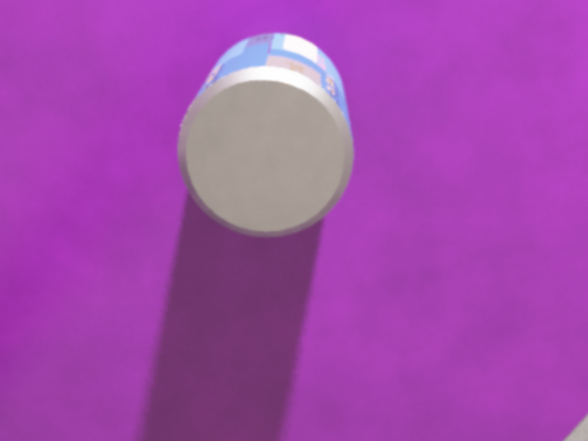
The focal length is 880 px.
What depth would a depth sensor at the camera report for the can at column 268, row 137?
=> 36.3 centimetres
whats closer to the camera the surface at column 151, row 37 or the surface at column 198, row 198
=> the surface at column 198, row 198
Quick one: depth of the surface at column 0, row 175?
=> 48.7 centimetres
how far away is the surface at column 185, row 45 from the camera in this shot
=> 46.1 centimetres
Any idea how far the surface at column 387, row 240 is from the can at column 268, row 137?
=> 15.3 centimetres
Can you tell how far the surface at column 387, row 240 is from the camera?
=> 49.5 centimetres
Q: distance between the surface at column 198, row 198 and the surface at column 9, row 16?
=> 16.5 centimetres
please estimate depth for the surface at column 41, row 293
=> 51.0 centimetres
